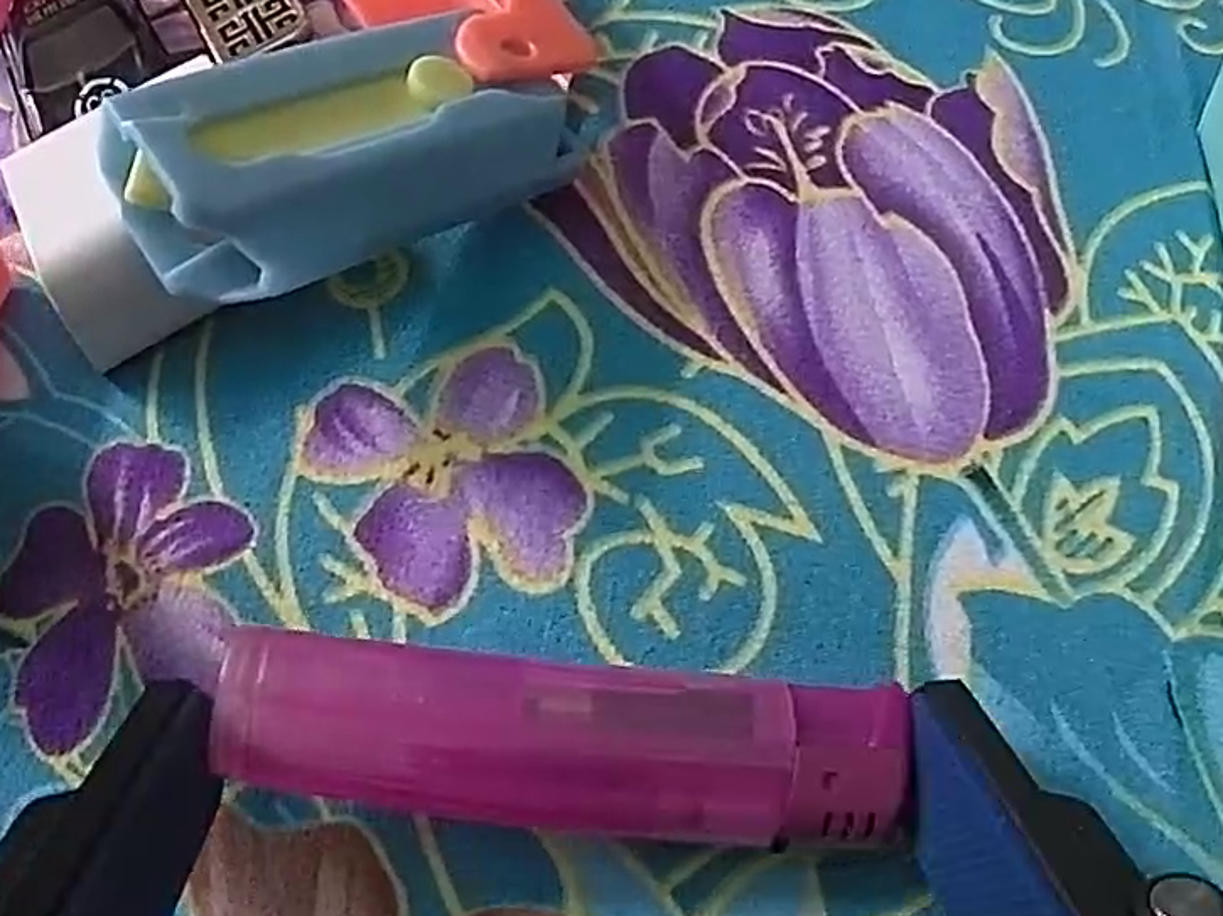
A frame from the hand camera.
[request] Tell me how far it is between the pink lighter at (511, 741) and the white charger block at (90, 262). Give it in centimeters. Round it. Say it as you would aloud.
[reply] Ten centimetres.
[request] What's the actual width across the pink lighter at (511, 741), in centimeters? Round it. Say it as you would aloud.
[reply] Two centimetres.
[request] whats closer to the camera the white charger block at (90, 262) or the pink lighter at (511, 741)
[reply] The pink lighter.
